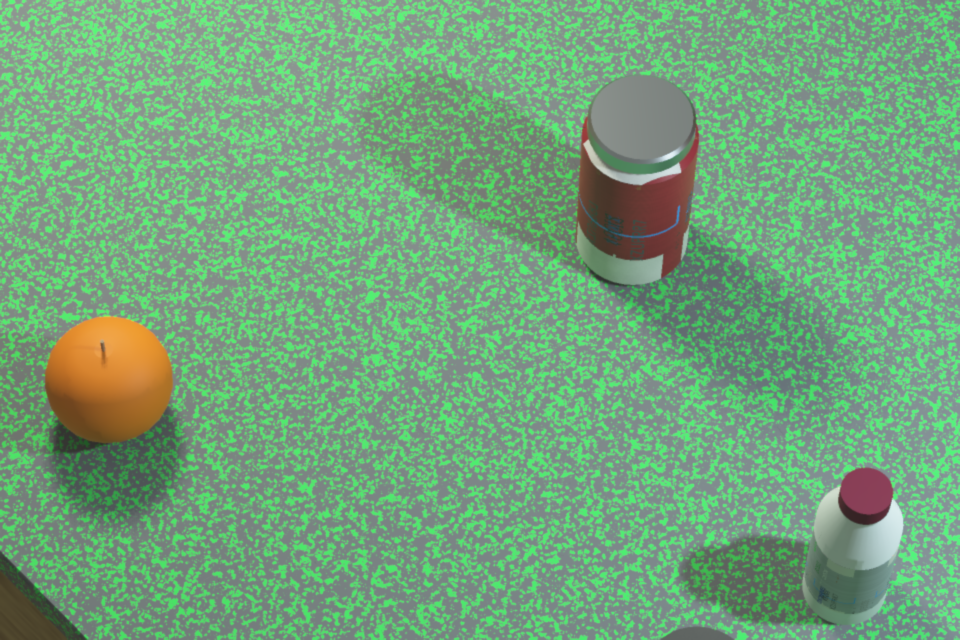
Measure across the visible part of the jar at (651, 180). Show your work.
Real size ≈ 6.9 cm
Edge pixels: (579, 174), (693, 184)
Size in pixels = sqrt((693 - 579)^2 + (184 - 174)^2) = 114 px
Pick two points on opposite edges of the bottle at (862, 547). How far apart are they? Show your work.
Real size ≈ 4.9 cm
Edge pixels: (812, 535), (895, 556)
Size in pixels = sqrt((895 - 812)^2 + (556 - 535)^2) = 86 px
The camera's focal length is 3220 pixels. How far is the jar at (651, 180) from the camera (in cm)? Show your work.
Distance from the camera = focal length * real size / size in pixels = 3220 * 6.9 / 114 = 194.9 cm
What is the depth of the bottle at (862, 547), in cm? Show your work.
Distance from the camera = focal length * real size / size in pixels = 3220 * 4.9 / 86 = 183.5 cm
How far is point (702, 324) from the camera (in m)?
2.016
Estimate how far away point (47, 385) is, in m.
1.936
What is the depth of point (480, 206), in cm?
206.0
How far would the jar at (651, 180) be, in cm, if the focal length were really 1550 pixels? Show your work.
Distance from the camera = focal length * real size / size in pixels = 1550 * 6.9 / 114 = 93.8 cm
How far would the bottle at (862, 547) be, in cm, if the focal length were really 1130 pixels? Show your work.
Distance from the camera = focal length * real size / size in pixels = 1130 * 4.9 / 86 = 64.4 cm
